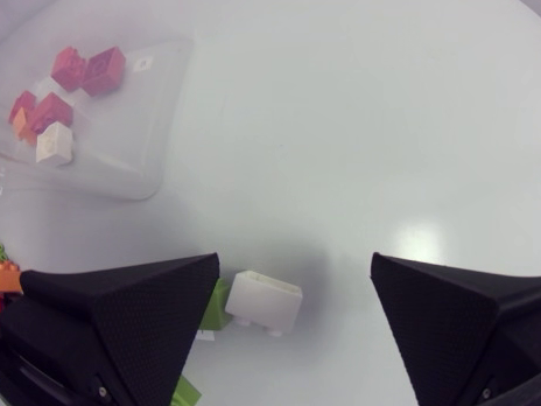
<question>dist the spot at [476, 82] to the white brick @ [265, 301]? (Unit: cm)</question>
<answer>23.2 cm</answer>
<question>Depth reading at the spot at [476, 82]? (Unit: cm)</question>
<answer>15.7 cm</answer>
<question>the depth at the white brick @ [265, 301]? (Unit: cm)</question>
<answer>11.3 cm</answer>
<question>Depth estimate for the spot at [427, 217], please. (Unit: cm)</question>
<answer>14.2 cm</answer>
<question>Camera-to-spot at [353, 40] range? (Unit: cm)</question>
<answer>17.1 cm</answer>
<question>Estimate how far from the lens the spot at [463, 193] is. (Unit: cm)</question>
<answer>14.2 cm</answer>
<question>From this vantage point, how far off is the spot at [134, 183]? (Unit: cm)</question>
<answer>16.2 cm</answer>
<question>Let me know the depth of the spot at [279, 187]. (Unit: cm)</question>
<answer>15.4 cm</answer>
